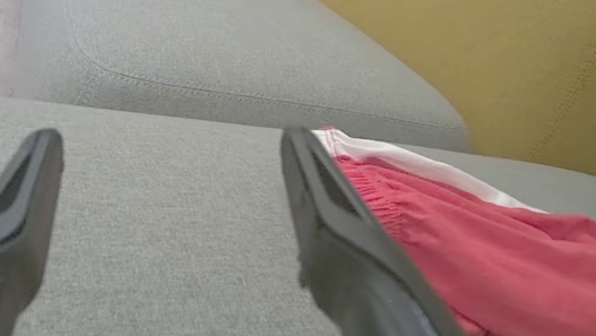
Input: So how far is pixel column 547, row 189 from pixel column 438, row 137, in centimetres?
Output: Roughly 20.4 cm
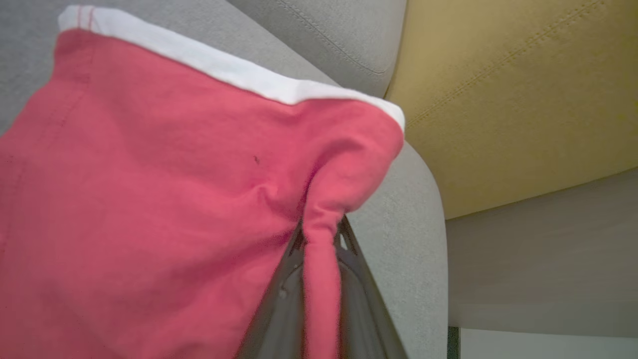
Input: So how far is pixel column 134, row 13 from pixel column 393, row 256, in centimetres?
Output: Roughly 28.5 cm
